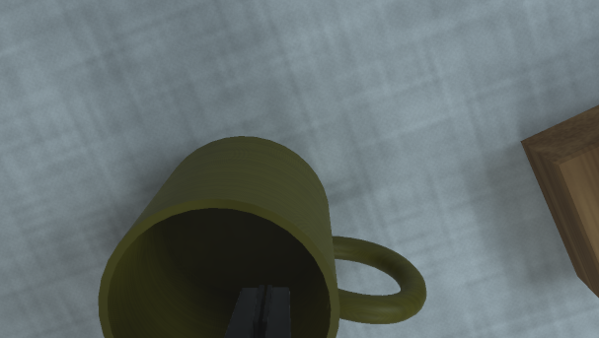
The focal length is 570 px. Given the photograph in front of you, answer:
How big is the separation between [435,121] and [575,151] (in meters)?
0.059

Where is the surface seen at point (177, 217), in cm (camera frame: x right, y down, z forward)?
(-5.6, 2.2, 26.6)

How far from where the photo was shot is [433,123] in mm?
256

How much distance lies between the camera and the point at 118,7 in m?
0.242

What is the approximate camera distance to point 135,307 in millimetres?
215

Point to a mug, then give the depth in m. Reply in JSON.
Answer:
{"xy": [232, 250], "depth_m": 0.270}

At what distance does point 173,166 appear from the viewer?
26.3 cm

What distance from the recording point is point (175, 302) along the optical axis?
0.245 metres

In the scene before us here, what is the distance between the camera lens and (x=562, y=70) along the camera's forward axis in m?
0.248

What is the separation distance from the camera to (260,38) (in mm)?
246

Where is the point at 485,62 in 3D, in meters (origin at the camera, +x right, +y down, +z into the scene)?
(0.081, -0.047, 0.247)

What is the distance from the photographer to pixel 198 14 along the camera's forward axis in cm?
24.3
